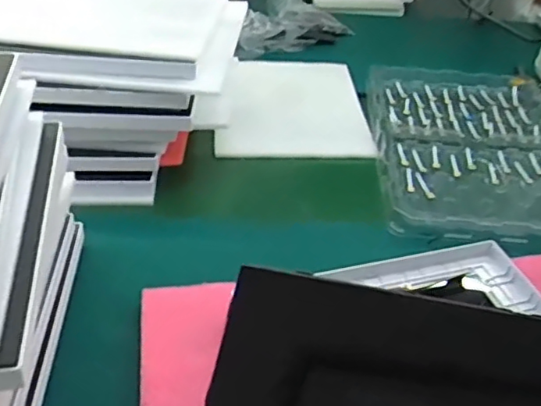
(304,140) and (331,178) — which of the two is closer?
(331,178)

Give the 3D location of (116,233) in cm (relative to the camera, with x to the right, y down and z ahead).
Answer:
(-18.4, 3.6, 72.9)

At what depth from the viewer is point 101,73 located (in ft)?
2.376

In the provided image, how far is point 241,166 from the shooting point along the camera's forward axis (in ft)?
2.897

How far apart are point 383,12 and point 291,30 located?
1.241 ft

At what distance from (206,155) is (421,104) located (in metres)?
0.394

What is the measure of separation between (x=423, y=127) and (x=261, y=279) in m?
0.750

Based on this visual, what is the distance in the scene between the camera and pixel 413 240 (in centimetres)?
73.6

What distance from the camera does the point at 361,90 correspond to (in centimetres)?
109.3

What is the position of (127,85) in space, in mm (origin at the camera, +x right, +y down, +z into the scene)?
(-171, -141, 729)

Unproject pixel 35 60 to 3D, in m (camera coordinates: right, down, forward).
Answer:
(-0.272, -0.165, 0.711)

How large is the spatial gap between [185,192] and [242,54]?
0.398 m

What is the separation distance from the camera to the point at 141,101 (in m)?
0.739

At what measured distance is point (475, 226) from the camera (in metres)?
0.730

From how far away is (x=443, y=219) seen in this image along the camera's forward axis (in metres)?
0.733

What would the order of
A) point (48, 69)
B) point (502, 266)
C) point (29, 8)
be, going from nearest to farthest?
point (502, 266) < point (48, 69) < point (29, 8)

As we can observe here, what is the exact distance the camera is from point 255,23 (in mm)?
1215

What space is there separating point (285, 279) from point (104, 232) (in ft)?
1.706

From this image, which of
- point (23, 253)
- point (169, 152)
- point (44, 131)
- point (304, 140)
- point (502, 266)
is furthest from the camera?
point (304, 140)

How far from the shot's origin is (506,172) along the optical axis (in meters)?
0.866

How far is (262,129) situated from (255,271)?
808mm

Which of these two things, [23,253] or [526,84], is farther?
[526,84]

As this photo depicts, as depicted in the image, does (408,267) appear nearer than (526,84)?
Yes
